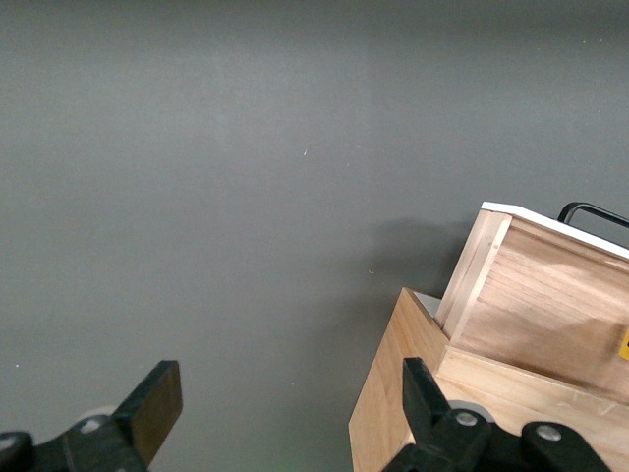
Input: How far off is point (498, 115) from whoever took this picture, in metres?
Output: 0.543 m.
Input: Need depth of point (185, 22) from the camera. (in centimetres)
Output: 52.2 cm.
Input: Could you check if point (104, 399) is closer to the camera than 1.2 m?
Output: Yes.
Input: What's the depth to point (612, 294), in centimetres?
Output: 45.0 cm.
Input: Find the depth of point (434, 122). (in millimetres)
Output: 546 mm.
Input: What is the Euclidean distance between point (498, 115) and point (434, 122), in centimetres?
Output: 9.2 cm.
